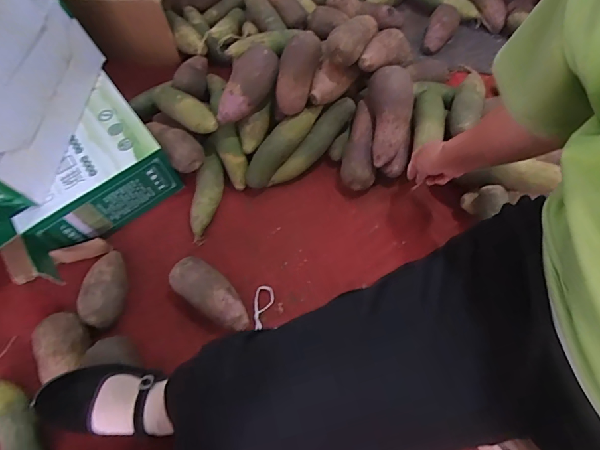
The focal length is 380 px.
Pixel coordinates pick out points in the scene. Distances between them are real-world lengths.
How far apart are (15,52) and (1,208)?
10.21 inches

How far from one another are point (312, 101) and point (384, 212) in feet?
0.848

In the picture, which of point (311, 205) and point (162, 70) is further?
point (162, 70)

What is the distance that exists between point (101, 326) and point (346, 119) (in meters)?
0.594

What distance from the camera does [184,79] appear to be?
2.697 ft

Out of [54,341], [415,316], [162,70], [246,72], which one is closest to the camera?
[415,316]

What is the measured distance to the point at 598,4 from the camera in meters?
0.201

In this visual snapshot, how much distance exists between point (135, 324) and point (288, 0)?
0.781 metres

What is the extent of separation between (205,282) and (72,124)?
0.418 m

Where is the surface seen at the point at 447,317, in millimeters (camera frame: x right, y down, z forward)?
(107, 67, 280)

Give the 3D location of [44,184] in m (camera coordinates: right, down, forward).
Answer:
(-0.448, -0.072, 0.674)

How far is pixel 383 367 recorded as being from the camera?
26.6cm

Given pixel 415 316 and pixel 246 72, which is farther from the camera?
pixel 246 72

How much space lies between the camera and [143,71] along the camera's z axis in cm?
102.1

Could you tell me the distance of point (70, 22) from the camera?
2.307 feet

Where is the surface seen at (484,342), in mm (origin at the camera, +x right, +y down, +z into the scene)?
(132, 83, 273)

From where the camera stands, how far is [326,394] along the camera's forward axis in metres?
0.259

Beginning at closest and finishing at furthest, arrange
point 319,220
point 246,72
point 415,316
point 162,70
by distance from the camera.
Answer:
point 415,316
point 246,72
point 319,220
point 162,70

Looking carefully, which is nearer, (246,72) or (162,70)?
(246,72)

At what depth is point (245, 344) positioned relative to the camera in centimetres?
26.2

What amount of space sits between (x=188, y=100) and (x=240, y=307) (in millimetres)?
411

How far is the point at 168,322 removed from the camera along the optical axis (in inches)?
27.41

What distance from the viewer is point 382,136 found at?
71.7 cm
